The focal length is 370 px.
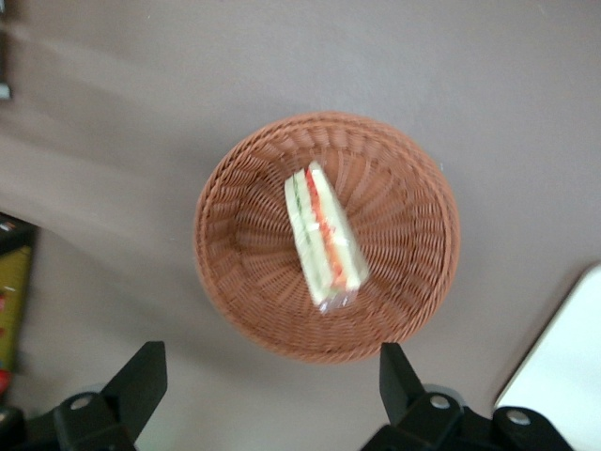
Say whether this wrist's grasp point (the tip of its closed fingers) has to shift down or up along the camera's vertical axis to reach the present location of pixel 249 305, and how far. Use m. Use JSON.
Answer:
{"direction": "down", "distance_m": 0.042}

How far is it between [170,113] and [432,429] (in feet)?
1.389

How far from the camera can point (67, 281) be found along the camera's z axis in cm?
49.4

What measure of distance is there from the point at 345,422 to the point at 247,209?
351 mm

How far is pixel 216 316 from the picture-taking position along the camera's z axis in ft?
1.634

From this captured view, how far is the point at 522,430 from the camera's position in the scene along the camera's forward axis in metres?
0.090

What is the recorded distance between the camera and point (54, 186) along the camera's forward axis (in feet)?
1.494

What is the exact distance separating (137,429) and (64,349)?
1.679 feet

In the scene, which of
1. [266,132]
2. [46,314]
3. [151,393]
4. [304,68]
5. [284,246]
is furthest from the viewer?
[46,314]

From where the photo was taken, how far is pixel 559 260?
45.0cm

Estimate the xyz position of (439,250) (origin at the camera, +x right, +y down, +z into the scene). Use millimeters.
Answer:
(152, 22, 406)

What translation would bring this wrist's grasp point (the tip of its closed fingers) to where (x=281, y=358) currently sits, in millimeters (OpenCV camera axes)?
(-19, 128, 348)

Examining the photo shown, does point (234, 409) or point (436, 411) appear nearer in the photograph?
point (436, 411)

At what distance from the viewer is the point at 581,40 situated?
380 millimetres

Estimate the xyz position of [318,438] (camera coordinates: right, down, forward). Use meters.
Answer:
(0.024, 0.316, 0.551)

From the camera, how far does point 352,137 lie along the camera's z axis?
0.383 m

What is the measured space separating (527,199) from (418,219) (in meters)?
0.134

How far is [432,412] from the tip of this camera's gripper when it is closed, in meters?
0.080

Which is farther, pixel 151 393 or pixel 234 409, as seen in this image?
pixel 234 409

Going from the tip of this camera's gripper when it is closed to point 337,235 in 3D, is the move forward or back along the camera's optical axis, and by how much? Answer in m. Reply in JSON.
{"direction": "forward", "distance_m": 0.189}

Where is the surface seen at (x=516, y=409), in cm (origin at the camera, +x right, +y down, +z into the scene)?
(5.7, 4.8, 9.7)

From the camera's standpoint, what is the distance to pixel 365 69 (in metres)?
0.398

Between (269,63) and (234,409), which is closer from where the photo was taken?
(269,63)

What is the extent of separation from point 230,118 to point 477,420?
391mm

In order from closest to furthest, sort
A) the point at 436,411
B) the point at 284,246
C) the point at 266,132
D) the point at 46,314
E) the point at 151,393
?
1. the point at 436,411
2. the point at 151,393
3. the point at 266,132
4. the point at 284,246
5. the point at 46,314

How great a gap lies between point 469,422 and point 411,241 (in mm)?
352

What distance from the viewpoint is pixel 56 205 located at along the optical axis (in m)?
0.462
